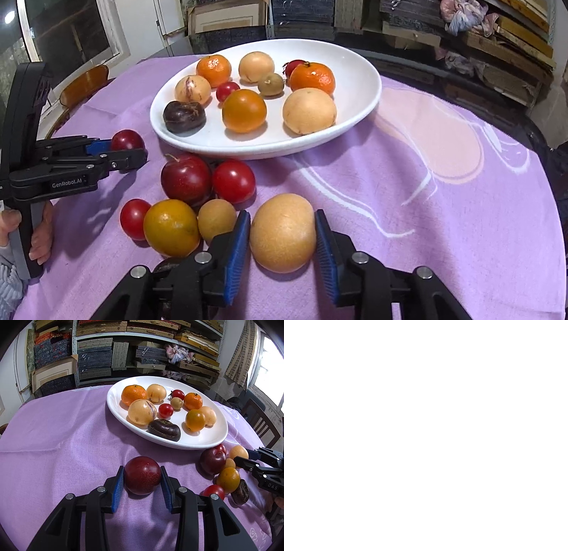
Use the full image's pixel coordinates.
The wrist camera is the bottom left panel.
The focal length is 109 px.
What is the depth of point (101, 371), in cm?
101.3
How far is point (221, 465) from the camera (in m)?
0.116
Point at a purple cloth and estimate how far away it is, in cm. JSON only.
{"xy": [62, 435], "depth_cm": 15.1}
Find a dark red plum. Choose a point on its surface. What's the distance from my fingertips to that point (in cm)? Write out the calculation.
Where the fingertips would meet: pixel (142, 469), depth ≈ 13.1 cm
Dark red plum: pixel (143, 475), depth ≈ 9.5 cm
Ahead = object depth - fingertip depth = 9.5 - 13.1 = -3.6 cm
Right of the fingertips ≈ 0.1 cm
Down from the fingertips ≈ -0.3 cm
Total distance = sqrt(ahead^2 + right^2 + down^2) = sqrt((-3.6)^2 + 0.1^2 + (-0.3)^2) = 3.6 cm
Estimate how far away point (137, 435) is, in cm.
16.6
